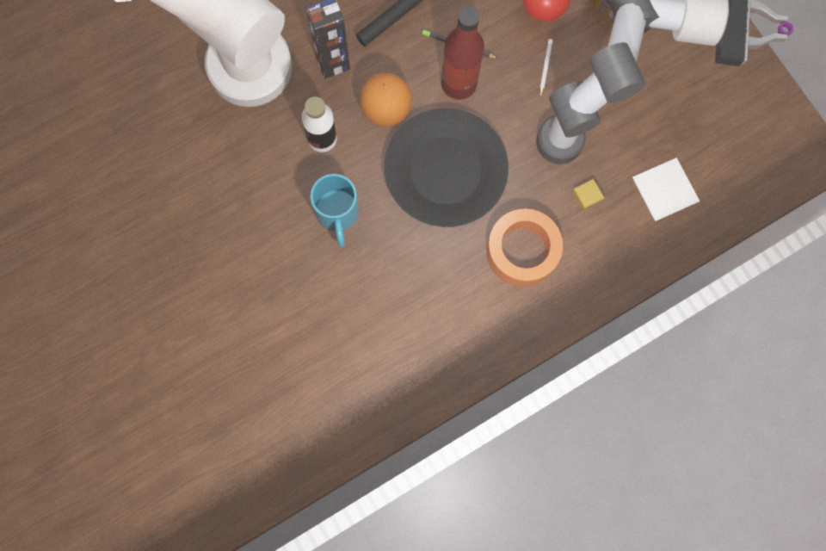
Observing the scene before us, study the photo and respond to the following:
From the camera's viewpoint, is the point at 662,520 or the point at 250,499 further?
the point at 662,520

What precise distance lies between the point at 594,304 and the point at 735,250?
989 millimetres

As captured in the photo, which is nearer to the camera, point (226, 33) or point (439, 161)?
point (226, 33)

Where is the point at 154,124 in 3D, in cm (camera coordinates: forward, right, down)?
(154.5, -42.2, -24.6)

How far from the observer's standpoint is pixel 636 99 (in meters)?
1.565

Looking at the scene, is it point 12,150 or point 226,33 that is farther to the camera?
point 12,150

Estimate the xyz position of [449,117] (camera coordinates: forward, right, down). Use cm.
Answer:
(153.7, 5.9, -25.6)

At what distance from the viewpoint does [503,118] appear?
1.555 metres

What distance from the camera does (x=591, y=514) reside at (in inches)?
86.51

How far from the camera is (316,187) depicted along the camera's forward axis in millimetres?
1452

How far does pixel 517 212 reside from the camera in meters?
1.472

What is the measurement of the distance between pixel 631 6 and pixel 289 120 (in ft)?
1.850

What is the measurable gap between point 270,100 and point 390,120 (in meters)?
0.207

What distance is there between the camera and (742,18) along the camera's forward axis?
4.584ft

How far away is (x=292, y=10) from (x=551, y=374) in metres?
1.097

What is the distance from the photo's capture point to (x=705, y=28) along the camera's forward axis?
1380 millimetres

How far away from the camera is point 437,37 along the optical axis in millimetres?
1575
